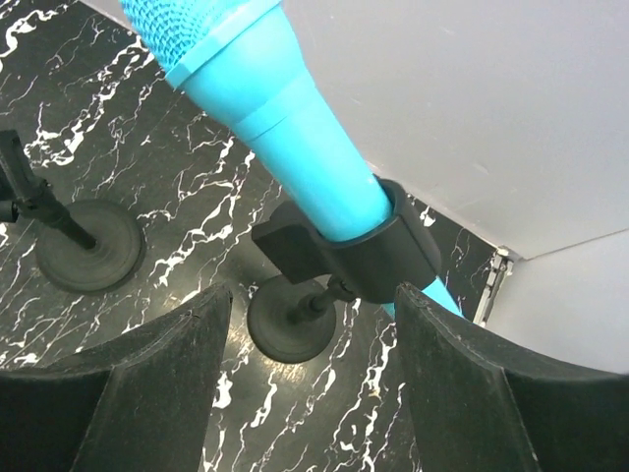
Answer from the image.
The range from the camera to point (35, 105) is 48.4cm.
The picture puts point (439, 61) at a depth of 37.1cm.
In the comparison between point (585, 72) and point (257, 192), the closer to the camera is point (585, 72).
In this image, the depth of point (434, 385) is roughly 9.9cm.
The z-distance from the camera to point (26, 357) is 41.1cm.
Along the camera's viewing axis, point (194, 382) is 10.5cm out.
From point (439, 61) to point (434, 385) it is 35.6cm.
